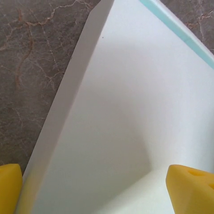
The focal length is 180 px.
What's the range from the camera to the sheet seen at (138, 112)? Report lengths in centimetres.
9.7cm
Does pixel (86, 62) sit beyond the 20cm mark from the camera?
no
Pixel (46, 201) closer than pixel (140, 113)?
yes
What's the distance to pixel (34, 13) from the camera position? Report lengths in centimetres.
10.1cm
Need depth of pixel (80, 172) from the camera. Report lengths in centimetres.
8.0cm
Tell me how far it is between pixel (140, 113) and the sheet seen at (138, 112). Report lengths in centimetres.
0.2cm
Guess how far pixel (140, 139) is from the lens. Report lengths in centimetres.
9.9cm
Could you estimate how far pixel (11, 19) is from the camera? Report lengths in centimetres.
9.4cm
